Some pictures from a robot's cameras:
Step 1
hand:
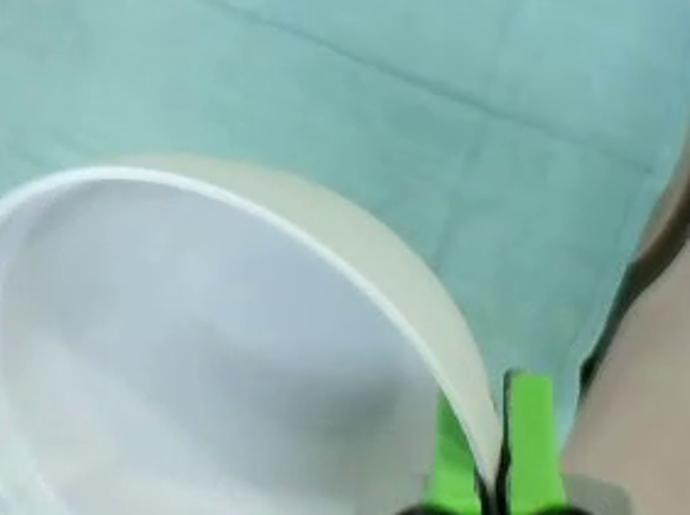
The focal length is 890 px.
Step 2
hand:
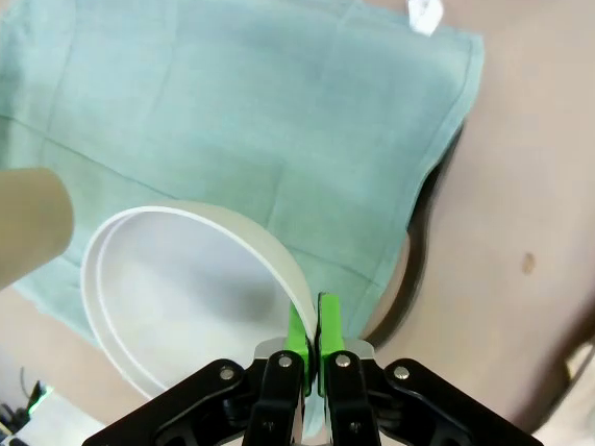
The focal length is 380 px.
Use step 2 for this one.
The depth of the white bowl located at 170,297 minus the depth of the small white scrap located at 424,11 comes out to -3.6 cm.
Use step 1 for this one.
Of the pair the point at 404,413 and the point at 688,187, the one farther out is the point at 688,187.
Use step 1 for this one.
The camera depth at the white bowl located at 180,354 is 18.1 cm.
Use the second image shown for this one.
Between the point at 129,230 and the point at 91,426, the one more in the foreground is the point at 129,230.
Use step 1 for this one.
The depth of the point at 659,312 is 39.5 cm.
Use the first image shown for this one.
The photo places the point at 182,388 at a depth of 18.4 cm.
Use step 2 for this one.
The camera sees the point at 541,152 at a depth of 22.1 cm.
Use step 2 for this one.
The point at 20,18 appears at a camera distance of 24.6 cm.
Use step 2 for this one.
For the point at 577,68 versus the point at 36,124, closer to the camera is the point at 577,68.
